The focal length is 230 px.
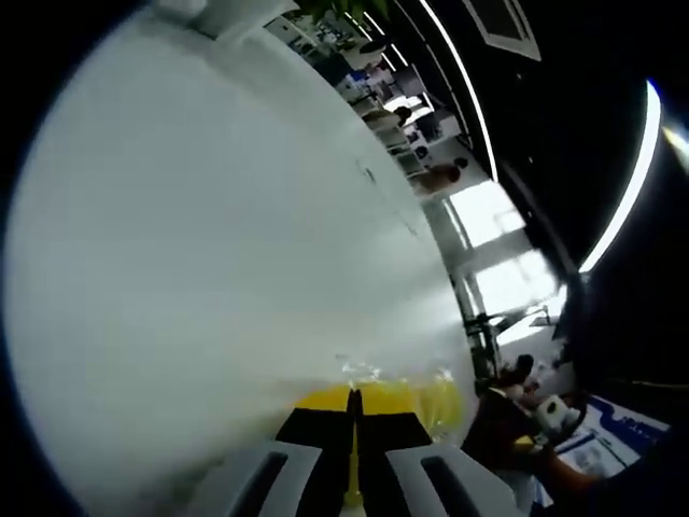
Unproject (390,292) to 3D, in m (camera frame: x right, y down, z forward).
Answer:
(0.048, 0.019, 0.313)

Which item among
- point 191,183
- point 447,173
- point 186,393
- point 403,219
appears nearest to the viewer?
point 186,393

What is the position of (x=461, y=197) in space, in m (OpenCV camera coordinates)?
(2.303, -1.770, 4.386)

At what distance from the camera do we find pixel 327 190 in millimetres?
268

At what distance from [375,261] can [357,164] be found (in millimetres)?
245

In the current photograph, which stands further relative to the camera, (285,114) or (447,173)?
(447,173)

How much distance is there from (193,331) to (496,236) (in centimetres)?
480.8

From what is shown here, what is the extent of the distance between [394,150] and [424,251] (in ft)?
7.588

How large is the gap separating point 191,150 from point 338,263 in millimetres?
172

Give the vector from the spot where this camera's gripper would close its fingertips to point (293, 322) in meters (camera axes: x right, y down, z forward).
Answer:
(-0.040, -0.021, 0.026)

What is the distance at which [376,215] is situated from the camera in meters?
0.390

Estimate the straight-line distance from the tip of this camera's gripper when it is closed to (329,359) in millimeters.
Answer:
47

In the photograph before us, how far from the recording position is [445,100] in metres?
3.908

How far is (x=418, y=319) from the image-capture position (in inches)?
14.89

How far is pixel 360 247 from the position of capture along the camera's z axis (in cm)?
28.5

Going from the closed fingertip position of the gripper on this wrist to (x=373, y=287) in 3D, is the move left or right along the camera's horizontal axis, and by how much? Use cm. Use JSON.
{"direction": "right", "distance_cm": 2.3}

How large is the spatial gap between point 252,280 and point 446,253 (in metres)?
1.214

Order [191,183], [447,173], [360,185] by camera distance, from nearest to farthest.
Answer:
[191,183]
[360,185]
[447,173]

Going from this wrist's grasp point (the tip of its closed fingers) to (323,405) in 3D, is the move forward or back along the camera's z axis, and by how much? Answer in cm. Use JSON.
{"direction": "back", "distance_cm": 3.8}

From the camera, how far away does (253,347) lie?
116mm

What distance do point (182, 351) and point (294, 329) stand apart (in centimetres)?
7.9

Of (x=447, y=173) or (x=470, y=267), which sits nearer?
(x=447, y=173)

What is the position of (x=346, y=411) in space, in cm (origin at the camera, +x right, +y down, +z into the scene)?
(-0.4, 5.4, 8.2)

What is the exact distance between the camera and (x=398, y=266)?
0.389 meters

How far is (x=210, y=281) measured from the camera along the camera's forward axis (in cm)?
10.7

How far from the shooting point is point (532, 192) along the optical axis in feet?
9.548

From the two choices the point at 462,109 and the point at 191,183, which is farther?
the point at 462,109
